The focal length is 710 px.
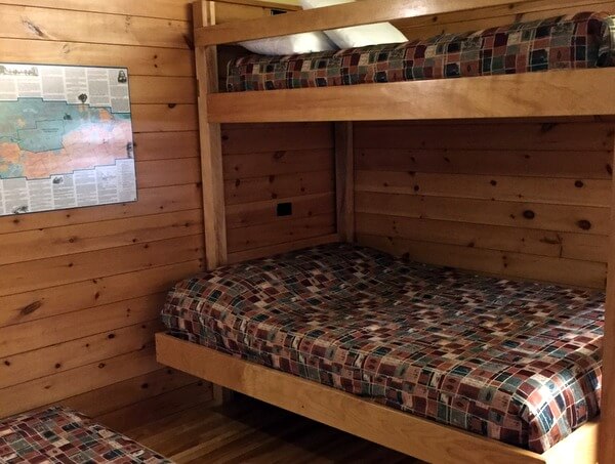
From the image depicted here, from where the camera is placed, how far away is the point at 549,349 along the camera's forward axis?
2061mm

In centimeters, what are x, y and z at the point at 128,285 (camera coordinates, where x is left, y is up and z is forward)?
(71, -21, 285)

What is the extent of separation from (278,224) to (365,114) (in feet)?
3.72

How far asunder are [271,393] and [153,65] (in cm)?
138

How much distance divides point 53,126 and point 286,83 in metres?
0.86

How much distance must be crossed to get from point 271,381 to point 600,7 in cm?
183

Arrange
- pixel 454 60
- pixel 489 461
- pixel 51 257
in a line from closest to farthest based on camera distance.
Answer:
1. pixel 489 461
2. pixel 454 60
3. pixel 51 257

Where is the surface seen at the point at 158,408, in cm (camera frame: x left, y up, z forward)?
(63, -74, 300)

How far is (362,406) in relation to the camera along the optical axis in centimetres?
212

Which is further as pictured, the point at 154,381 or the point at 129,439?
the point at 154,381

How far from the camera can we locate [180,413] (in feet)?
10.0

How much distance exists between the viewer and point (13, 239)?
249 centimetres

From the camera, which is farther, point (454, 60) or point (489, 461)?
point (454, 60)

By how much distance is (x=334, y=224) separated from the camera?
367cm

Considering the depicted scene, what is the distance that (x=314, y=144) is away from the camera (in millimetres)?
3504

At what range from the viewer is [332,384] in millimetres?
2240

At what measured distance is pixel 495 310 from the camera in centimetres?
255

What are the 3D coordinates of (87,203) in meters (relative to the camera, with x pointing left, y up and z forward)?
(0.82, 0.11, 2.68)

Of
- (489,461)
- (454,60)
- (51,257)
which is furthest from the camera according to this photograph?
(51,257)

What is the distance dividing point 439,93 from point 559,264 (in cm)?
114

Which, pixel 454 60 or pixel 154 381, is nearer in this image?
pixel 454 60

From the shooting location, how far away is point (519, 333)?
7.38 ft

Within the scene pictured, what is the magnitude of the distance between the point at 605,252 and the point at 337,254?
1.11 m
